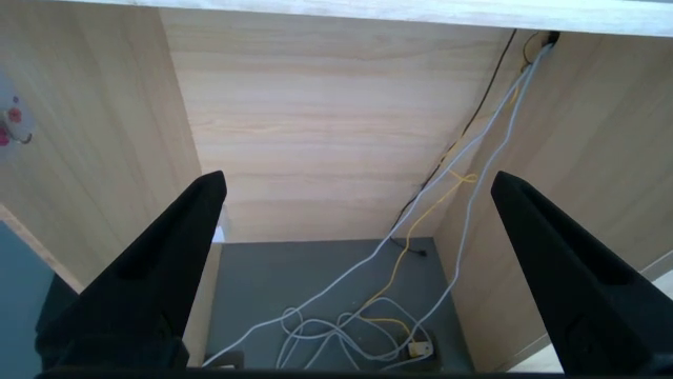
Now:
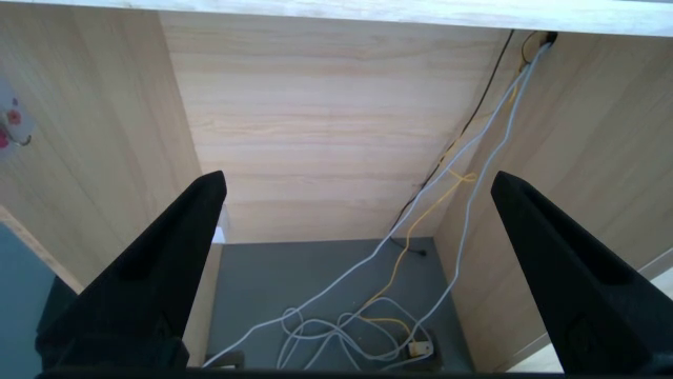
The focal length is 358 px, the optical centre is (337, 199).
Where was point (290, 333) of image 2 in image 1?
[290, 332]
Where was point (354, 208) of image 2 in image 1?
[355, 208]
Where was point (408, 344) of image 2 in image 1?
[408, 345]
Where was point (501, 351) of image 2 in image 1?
[501, 351]
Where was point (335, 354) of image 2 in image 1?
[335, 354]
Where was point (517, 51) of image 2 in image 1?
[519, 51]
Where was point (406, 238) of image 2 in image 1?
[406, 238]
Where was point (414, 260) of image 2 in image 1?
[414, 260]
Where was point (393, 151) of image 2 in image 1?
[394, 151]
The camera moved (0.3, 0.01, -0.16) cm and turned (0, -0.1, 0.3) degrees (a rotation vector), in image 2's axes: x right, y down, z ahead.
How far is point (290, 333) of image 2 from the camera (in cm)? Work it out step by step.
Match in image 1: (290, 332)
Lens distortion: small
With the camera's turn undone = (290, 332) rotated by (0, 0.1, -0.3) degrees = (291, 332)
Disparity in x = 291 - 290 = 1 px, too small to triangulate
Depth ≈ 96.4 cm
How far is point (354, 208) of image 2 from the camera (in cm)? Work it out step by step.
Match in image 1: (355, 208)
Lens distortion: small
With the camera's turn undone = (355, 208) rotated by (0, 0.1, -0.3) degrees = (356, 208)
Disparity in x = 356 - 354 = 2 px, too small to triangulate
Depth ≈ 104.4 cm
